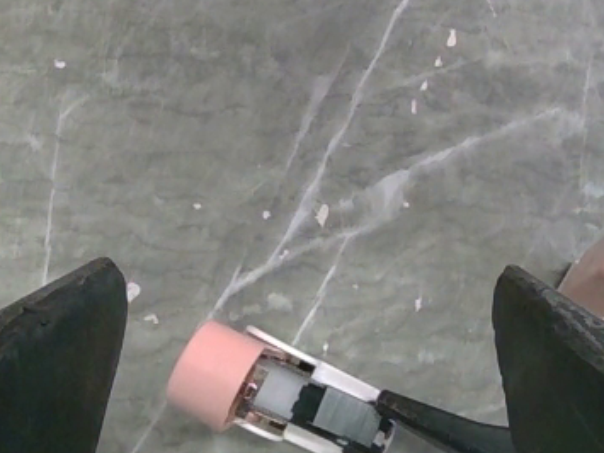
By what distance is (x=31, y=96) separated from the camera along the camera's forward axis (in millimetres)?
218

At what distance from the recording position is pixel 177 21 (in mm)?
232

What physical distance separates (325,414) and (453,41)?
0.140 metres

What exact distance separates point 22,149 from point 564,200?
19.9 centimetres

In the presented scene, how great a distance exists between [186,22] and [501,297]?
14.3 centimetres

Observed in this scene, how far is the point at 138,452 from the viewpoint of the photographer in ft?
0.761

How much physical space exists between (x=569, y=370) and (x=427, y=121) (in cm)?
17.5

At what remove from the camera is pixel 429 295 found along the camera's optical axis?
266mm

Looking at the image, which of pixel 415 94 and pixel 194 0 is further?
pixel 415 94

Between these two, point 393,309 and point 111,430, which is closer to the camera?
point 111,430

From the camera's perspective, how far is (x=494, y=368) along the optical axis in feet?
0.909

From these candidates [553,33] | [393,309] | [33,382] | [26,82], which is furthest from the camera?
[553,33]

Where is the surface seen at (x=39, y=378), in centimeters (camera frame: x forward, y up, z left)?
(10.9, -2.2, 3.8)

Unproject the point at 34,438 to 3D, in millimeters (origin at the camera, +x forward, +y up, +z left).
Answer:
(108, -30, 38)

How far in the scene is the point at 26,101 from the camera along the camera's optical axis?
217 mm

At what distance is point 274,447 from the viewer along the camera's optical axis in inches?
9.75

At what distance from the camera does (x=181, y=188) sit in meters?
0.234
